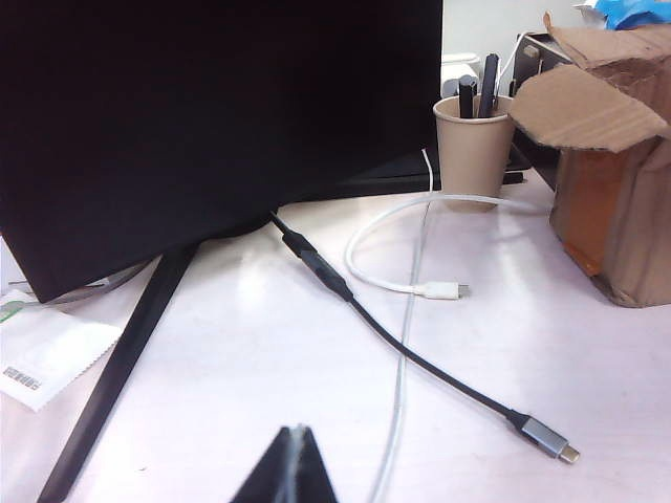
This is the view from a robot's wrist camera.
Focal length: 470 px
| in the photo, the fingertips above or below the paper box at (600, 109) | below |
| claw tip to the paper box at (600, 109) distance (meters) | 0.259 |
